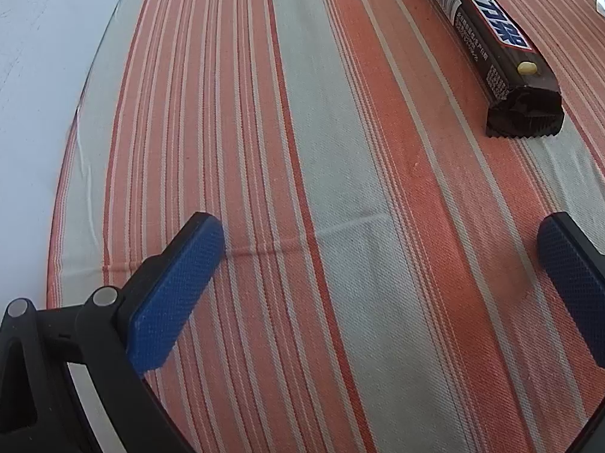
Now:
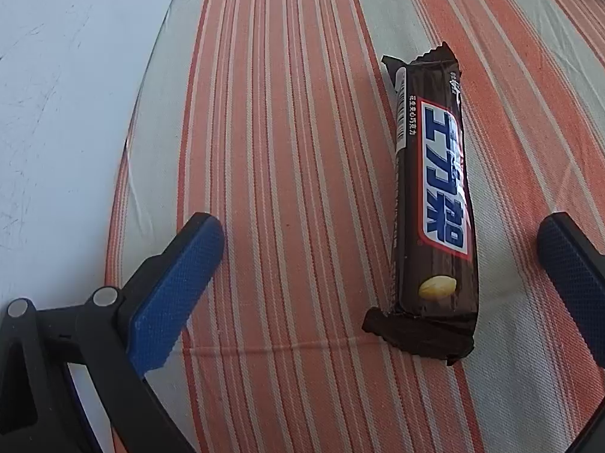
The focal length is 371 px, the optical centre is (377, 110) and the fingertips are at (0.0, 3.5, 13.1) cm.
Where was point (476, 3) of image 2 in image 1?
out of view
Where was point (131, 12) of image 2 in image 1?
[82, 4]
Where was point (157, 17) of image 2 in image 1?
[107, 9]
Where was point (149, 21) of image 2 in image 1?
[99, 13]
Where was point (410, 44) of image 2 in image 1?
[307, 12]
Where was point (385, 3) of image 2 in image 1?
out of view
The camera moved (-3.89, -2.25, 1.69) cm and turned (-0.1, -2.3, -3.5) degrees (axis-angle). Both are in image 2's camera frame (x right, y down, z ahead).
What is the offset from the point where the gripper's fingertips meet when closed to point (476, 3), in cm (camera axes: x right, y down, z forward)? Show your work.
In image 1: out of view, so can't triangulate
Depth ~ 17.8 cm
Right of the camera ~ 5.0 cm
Down from the camera ~ -5.4 cm
From the fingertips = (right, down, depth) - fingertips = (5.0, -5.4, 17.8) - (0.0, 3.5, 13.1) = (5.0, -8.9, 4.7) cm
Between the fingers? no
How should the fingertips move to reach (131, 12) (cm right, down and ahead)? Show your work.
In image 1: (82, 4)
Lens distortion: too large to triangulate
Depth ~ 13.9 cm
Right of the camera ~ -11.3 cm
Down from the camera ~ -4.5 cm
From the fingertips = (right, down, depth) - fingertips = (-11.3, -4.5, 13.9) - (0.0, 3.5, 13.1) = (-11.3, -8.0, 0.8) cm
Between the fingers? no
